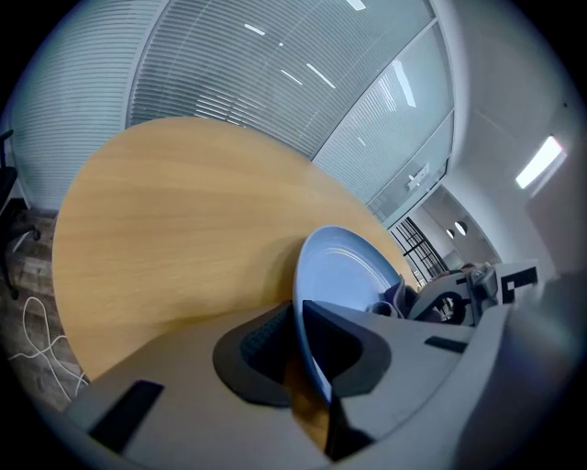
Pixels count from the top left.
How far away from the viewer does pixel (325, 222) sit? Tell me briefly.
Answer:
About 11.2 in.
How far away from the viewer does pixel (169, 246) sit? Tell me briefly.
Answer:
About 3.7 in.
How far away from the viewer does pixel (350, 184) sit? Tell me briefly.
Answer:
About 47.2 in.
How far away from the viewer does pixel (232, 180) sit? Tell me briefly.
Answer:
About 8.1 in.
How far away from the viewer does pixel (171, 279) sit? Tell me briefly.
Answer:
About 3.2 in.
